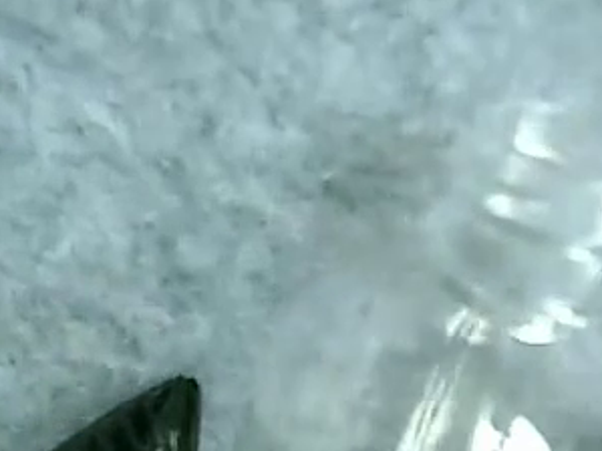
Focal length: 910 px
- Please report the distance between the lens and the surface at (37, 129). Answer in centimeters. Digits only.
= 10.2
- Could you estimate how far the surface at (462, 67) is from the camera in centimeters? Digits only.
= 9.6
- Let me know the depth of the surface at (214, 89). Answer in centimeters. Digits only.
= 9.8
